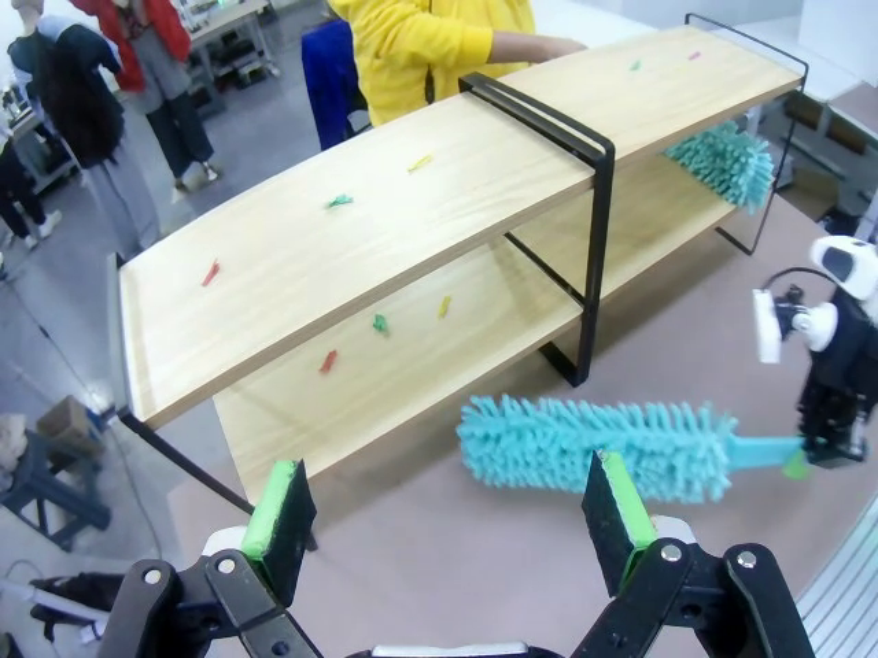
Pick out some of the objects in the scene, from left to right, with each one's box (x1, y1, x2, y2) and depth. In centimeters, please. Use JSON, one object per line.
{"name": "gray stool", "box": [0, 430, 111, 552], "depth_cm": 129.0}
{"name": "cardboard box", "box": [36, 396, 104, 456], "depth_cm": 157.8}
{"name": "cardboard box", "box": [779, 167, 840, 221], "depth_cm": 188.4}

